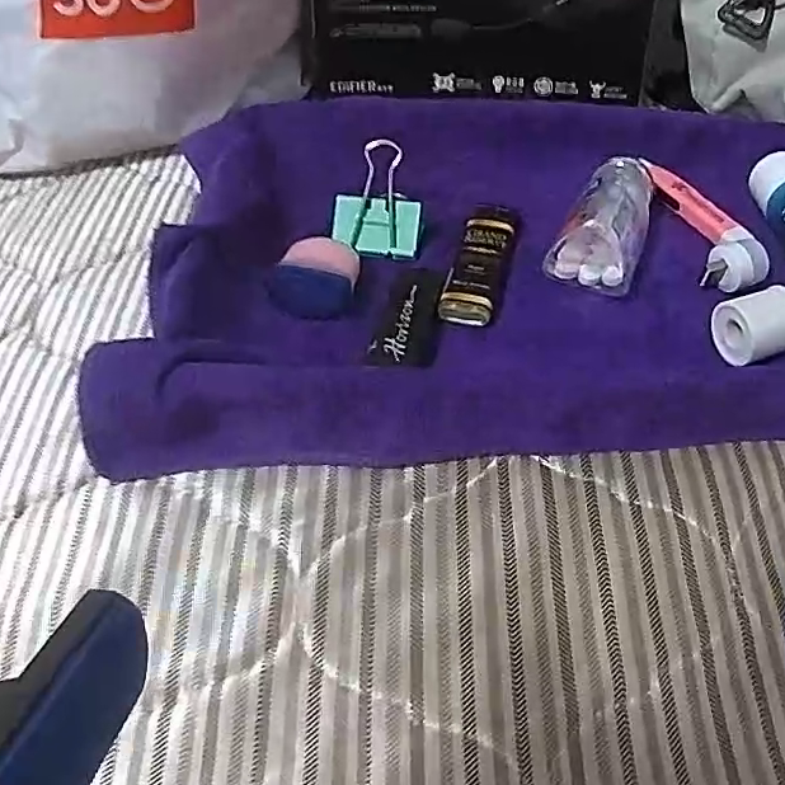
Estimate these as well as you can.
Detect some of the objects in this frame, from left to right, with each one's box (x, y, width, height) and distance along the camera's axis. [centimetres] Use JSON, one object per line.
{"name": "pink blue makeup sponge", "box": [265, 236, 96, 83], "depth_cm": 32.4}
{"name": "teal binder clip", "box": [330, 138, 92, 120], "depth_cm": 36.0}
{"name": "black gold bottle", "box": [437, 206, 84, 122], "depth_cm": 33.4}
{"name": "clear plastic bottle", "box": [542, 156, 111, 140], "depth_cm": 33.8}
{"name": "pink utility knife", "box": [644, 161, 126, 132], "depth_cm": 34.3}

